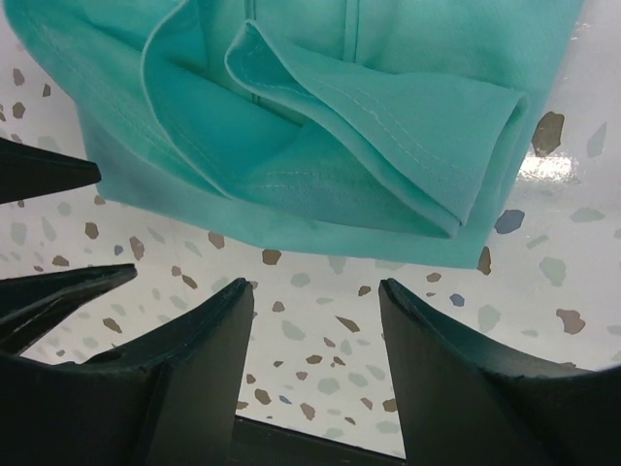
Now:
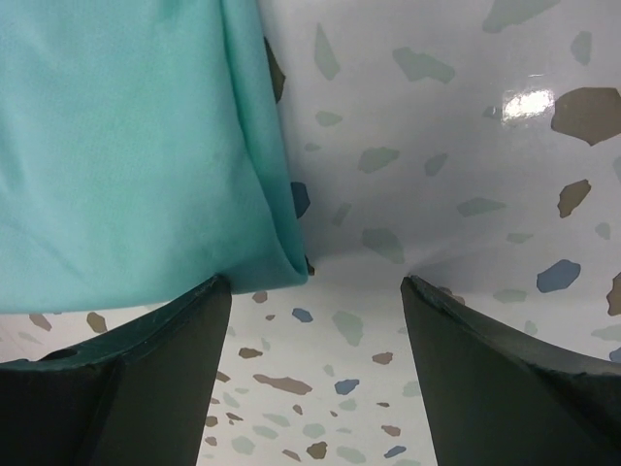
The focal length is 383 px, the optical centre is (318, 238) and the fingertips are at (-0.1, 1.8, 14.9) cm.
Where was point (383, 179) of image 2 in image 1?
[582, 229]
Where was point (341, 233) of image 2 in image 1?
[527, 254]
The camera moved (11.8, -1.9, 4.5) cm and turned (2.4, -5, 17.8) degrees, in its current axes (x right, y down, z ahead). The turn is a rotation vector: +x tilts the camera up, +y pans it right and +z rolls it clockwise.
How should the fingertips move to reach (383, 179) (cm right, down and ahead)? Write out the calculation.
Same point in image 1: (582, 229)
Lens distortion: small
With the camera's turn undone = (582, 229) rotated by (-2.4, 5, -17.8) degrees = (618, 154)
Disparity in x = 618 − 383 = 235 px
Pixels from centre = 618 − 318 = 300 px
Depth = (focal length × move right − pixels from centre × move ahead) ÷ disparity = (383 × 11.8 − 300 × 4.5) ÷ 235 = (4519.4 − 1350) ÷ 235 = 3169.4 ÷ 235 = 13.5 cm
Right of the camera = (x − centre x) × depth ÷ focal length = (383 − 318) × 13.5 ÷ 383 = 2.3 cm
Down from the camera = (y − centre y) × depth ÷ focal length = (179 − 238) × 13.5 ÷ 383 = -2.1 cm
Offset = (right, down, depth) − fingertips = (2.3, -2.1, 13.5) − (-0.1, 1.8, 14.9) = (2.4, -3.9, -1.4) cm
Would the fingertips close on that exact spot? no
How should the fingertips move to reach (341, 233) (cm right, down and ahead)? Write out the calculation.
Same point in image 1: (527, 254)
Lens distortion: small
With the camera's turn undone = (527, 254) rotated by (-2.4, 5, -17.8) degrees = (569, 198)
Disparity in x = 569 − 341 = 228 px
Pixels from centre = 569 − 318 = 251 px
Depth = (focal length × move right − pixels from centre × move ahead) ÷ disparity = (383 × 11.8 − 251 × 4.5) ÷ 228 = (4519.4 − 1129.5) ÷ 228 = 3389.9 ÷ 228 = 14.9 cm
Right of the camera = (x − centre x) × depth ÷ focal length = (341 − 318) × 14.9 ÷ 383 = 0.9 cm
Down from the camera = (y − centre y) × depth ÷ focal length = (233 − 238) × 14.9 ÷ 383 = -0.2 cm
Offset = (right, down, depth) − fingertips = (0.9, -0.2, 14.9) − (-0.1, 1.8, 14.9) = (1.0, -2.0, 0.0) cm
Would the fingertips close on that exact spot? no
